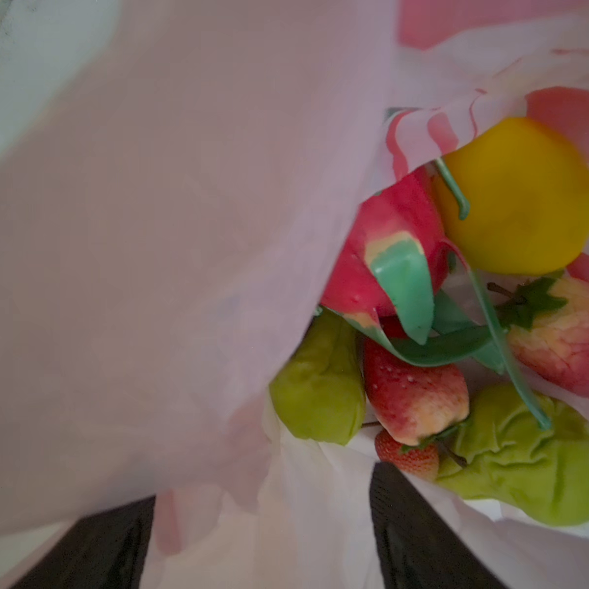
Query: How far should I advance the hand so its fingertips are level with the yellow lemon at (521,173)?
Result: 11.1 cm
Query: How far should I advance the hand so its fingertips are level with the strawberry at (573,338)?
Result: 8.0 cm
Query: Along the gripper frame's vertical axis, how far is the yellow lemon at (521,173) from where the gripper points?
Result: 6.4 cm up
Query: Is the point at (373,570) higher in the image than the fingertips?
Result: no
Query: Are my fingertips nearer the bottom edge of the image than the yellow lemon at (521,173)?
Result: yes
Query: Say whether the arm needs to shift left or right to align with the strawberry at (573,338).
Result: right
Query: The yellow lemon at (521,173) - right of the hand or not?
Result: yes
